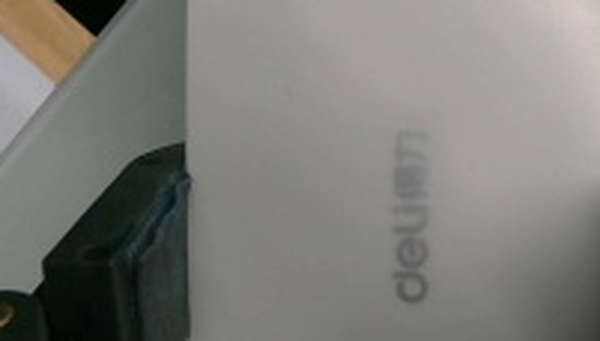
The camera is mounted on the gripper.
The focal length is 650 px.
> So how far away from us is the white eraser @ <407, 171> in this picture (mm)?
Estimated at 88 millimetres.
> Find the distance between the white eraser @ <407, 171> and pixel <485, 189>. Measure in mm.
About 11 millimetres, straight-line.
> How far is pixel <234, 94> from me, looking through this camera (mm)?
Close to 90 millimetres.
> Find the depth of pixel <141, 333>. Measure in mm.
The camera is 73 millimetres from pixel <141, 333>.
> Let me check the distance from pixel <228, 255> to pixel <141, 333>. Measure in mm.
Approximately 20 millimetres.
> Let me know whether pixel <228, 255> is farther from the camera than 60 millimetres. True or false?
True
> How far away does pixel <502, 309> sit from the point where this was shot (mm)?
Roughly 87 millimetres.
